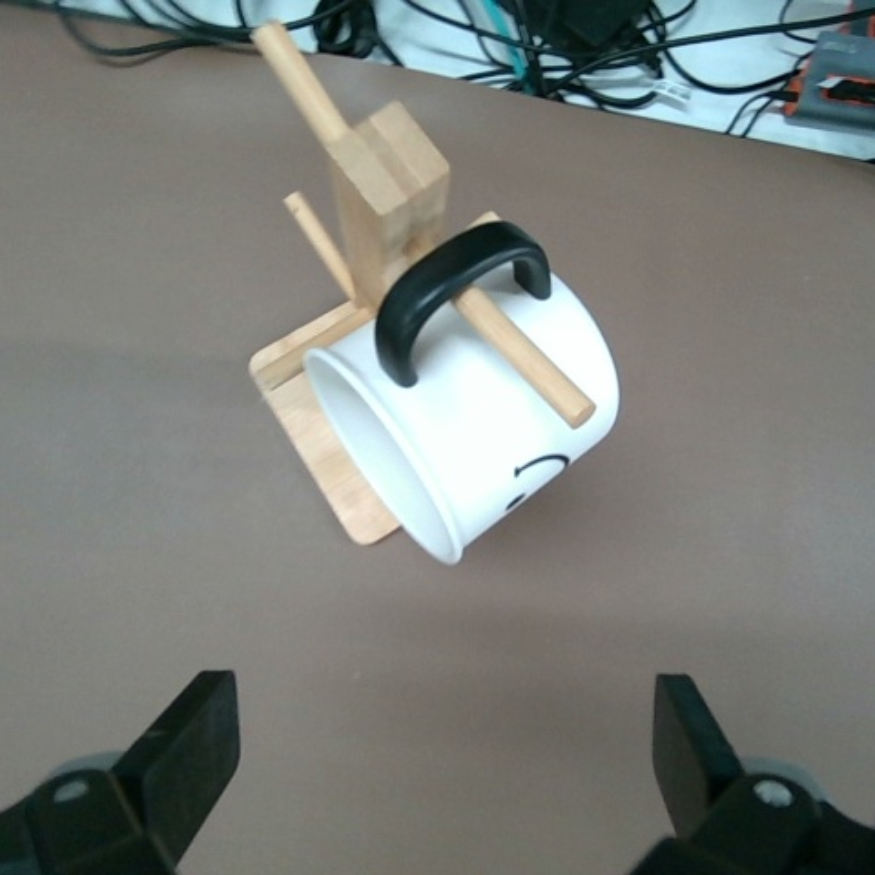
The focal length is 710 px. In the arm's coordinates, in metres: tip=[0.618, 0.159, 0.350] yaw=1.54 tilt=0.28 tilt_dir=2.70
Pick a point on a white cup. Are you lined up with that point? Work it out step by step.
White cup: at (454, 447)
Spot straight below the gripper: (423, 612)
Error right in the image: about 0.006 m
Error up in the image: about 0.071 m
Image right, in the arm's axes = (cos(yaw), sin(yaw)) = (cos(1.54), sin(1.54)) = (0.031, 1.000)
Image up, in the arm's axes = (-sin(yaw), cos(yaw)) = (-1.000, 0.031)
Move = error right * image right + error up * image up = 0.006 * (0.031, 1.000) + 0.071 * (-1.000, 0.031) = (-0.071, 0.008) m
Target = tip + move = (0.618, 0.159) + (-0.071, 0.008) = (0.547, 0.167) m
Length of the move = sqrt((-0.071)^2 + 0.008^2) = 0.071 m
Lined up (within 0.02 m)? 0.071 >= 0.02, so no
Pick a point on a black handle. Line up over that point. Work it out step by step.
Black handle: at (467, 256)
Spot straight below the gripper: (423, 612)
Error right in the image: about 0.008 m
Error up in the image: about 0.123 m
Image right, in the arm's axes = (cos(yaw), sin(yaw)) = (cos(1.54), sin(1.54)) = (0.031, 1.000)
Image up, in the arm's axes = (-sin(yaw), cos(yaw)) = (-1.000, 0.031)
Move = error right * image right + error up * image up = 0.008 * (0.031, 1.000) + 0.123 * (-1.000, 0.031) = (-0.123, 0.012) m
Target = tip + move = (0.618, 0.159) + (-0.123, 0.012) = (0.495, 0.171) m
Length of the move = sqrt((-0.123)^2 + 0.012^2) = 0.124 m
Lined up before moving (within 0.02 m)? 0.124 >= 0.02, so no
